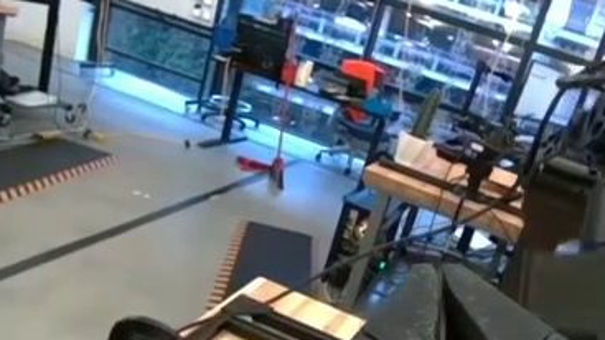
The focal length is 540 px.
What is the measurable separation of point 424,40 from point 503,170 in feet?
8.64

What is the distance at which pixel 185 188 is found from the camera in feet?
13.21

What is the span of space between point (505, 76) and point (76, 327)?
3.74 m

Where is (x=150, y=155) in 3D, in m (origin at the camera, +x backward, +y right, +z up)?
(-4.591, -1.198, 0.107)

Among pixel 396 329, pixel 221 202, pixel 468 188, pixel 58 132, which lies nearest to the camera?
pixel 396 329

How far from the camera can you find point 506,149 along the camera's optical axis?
91.18 inches

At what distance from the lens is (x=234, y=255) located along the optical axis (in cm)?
318.5

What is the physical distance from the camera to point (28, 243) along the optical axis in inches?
109.90

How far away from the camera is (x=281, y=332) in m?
0.85

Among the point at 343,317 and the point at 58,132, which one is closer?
the point at 343,317

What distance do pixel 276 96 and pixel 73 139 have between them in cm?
182.7

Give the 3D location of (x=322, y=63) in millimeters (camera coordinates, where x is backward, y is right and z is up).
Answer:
(-5013, 204, 977)

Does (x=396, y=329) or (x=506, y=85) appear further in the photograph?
(x=506, y=85)

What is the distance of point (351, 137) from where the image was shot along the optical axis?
5.15 meters

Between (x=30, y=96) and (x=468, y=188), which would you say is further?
(x=30, y=96)

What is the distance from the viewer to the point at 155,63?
18.522 feet

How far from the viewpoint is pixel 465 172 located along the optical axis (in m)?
2.26

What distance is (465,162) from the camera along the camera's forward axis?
7.354 feet

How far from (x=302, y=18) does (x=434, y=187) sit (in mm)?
3338

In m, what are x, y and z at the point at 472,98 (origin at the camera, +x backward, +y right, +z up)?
(-4.494, 1.476, 0.626)

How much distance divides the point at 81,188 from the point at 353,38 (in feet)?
8.87

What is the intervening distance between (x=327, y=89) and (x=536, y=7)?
1998mm

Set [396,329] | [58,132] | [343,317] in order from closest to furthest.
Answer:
1. [396,329]
2. [343,317]
3. [58,132]
